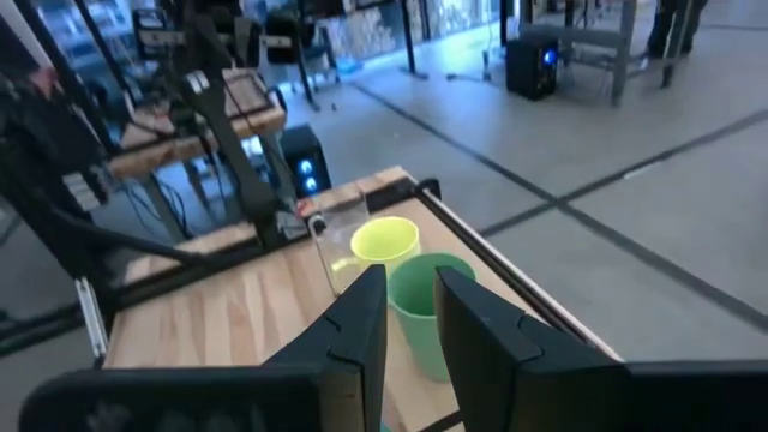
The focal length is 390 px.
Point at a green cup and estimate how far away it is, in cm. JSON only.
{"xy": [412, 280], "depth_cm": 39.6}
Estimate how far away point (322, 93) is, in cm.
491.9
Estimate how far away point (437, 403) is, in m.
0.40
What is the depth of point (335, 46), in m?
4.62
